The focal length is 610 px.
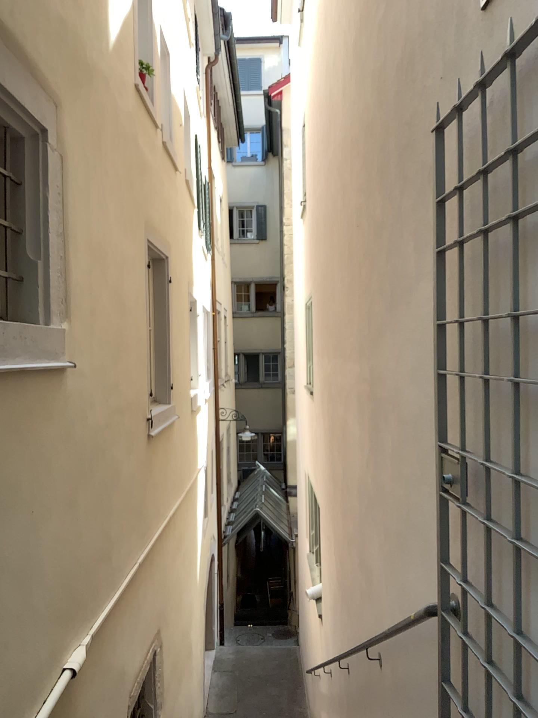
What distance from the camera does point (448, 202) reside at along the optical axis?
1819 millimetres

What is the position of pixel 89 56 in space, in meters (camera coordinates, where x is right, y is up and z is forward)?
(-1.05, 1.75, 3.53)

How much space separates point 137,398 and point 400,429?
8.49ft

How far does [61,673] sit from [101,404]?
1460 millimetres

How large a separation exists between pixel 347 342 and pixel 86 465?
1.91m

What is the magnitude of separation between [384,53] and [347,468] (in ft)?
8.20

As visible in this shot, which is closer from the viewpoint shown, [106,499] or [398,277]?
[398,277]

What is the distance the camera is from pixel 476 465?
1.74m

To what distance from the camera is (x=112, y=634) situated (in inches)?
153

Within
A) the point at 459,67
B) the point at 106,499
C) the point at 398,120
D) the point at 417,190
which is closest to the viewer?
the point at 459,67

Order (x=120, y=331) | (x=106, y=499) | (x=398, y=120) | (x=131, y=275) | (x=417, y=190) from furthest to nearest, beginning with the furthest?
(x=131, y=275) > (x=120, y=331) > (x=106, y=499) > (x=398, y=120) > (x=417, y=190)

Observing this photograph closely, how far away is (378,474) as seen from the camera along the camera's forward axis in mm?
3350

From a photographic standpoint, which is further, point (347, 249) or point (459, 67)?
point (347, 249)

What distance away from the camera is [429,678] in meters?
2.57

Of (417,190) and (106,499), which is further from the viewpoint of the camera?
(106,499)

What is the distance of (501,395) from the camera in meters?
1.53

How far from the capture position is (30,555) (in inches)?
101

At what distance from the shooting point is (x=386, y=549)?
3143mm

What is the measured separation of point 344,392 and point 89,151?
2.28 meters

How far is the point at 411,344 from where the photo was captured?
2473mm

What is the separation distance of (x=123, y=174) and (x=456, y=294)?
3.16 m

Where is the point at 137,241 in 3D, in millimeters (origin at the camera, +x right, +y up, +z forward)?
(-1042, 907, 4754)

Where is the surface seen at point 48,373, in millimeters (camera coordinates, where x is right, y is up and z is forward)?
(-1003, -73, 2732)
